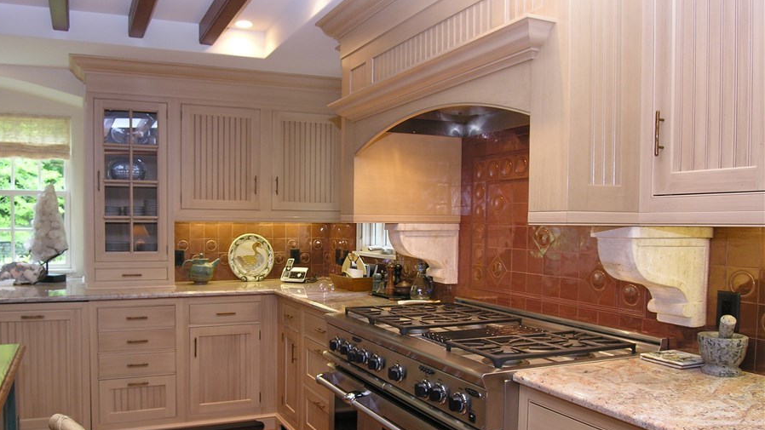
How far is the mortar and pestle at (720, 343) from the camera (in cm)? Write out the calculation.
Opposite edges: (723, 314), (723, 377)
Actual size ~ 18.1 cm
Apparent size = 377 - 314 = 63 px
Focal length ~ 600 px
Depth = focal length * actual size / apparent size = 600 * 18.1 / 63 = 172.4 cm
